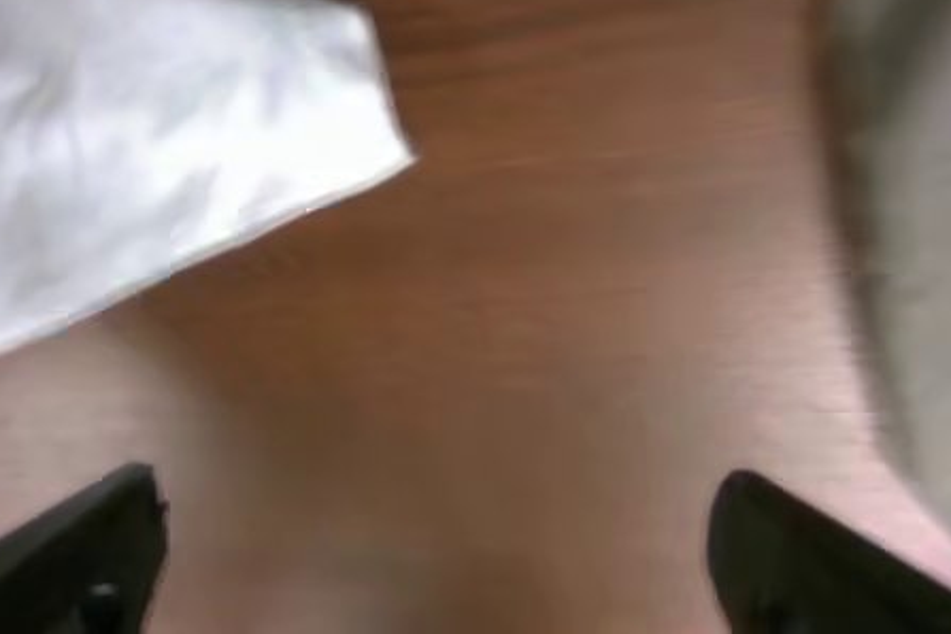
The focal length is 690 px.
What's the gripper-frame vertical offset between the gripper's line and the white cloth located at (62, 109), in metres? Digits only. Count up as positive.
+0.016
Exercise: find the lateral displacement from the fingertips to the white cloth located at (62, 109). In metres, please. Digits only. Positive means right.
-0.130
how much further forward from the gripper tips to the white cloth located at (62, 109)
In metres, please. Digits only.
0.164
